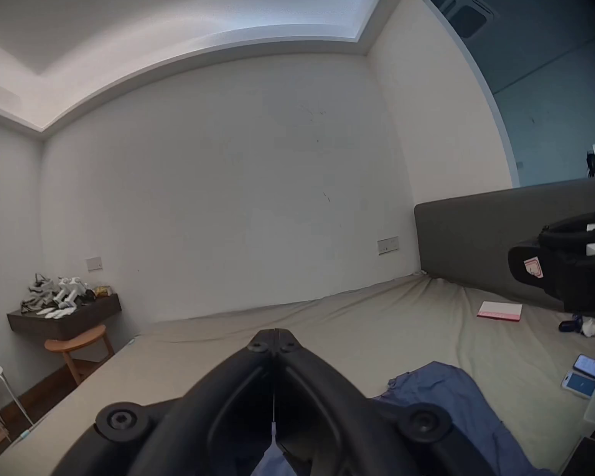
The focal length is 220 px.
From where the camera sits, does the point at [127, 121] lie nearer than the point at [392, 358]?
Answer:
no
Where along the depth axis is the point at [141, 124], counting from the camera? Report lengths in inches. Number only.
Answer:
46.7
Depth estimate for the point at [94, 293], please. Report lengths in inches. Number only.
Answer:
39.6
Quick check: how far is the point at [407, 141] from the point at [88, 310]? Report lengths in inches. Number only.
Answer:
96.2
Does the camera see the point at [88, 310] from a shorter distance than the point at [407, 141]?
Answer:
yes
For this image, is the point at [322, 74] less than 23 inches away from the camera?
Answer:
no
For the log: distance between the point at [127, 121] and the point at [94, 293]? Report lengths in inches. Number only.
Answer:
51.5
